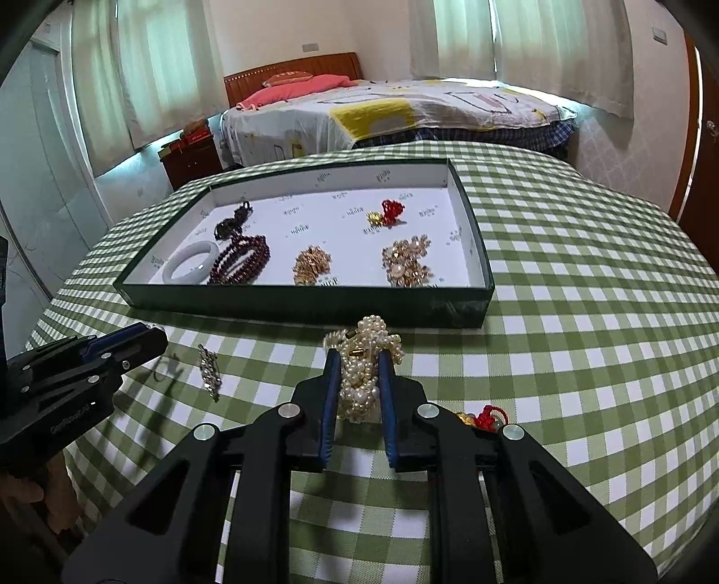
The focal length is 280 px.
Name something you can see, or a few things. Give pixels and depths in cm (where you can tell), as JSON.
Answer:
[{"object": "green-checked bench", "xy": [583, 360], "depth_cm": 12.7}, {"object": "green tray", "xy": [315, 310], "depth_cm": 16.7}, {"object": "white bangle", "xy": [191, 267]}, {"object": "red-and-gold charm", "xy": [487, 416], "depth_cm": 11.5}, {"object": "bunched pearl necklace", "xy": [363, 364]}, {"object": "rhinestone brooch", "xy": [209, 371], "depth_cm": 15.2}]

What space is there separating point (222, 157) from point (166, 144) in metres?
0.565

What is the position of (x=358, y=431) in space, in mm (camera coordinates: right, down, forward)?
(0, 70, 126)

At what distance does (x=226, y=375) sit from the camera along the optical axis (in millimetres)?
158

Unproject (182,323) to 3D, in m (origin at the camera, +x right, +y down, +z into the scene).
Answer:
(-0.148, 0.028, 0.197)

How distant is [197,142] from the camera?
1634 millimetres

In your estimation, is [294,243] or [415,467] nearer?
[415,467]

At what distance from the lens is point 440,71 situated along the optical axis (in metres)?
1.459

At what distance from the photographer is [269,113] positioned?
828 millimetres

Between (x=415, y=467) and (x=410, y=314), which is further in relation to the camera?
(x=410, y=314)

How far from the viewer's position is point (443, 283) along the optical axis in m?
0.189

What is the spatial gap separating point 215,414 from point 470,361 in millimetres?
153

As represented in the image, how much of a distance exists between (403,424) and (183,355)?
0.579 ft

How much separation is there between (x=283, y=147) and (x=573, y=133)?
1.544 metres

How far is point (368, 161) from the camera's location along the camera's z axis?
29.7cm

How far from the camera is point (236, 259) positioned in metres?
0.244

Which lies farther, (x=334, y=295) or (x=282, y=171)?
(x=282, y=171)

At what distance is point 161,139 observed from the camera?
1.674 meters
